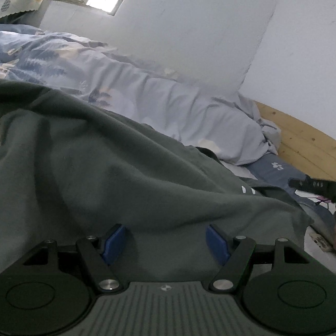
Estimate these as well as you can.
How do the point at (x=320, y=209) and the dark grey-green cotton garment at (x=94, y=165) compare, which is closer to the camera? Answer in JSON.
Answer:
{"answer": "dark grey-green cotton garment at (x=94, y=165)"}
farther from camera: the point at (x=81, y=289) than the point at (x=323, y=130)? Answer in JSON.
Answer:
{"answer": false}
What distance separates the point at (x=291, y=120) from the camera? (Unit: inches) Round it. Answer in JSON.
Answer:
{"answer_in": 40}
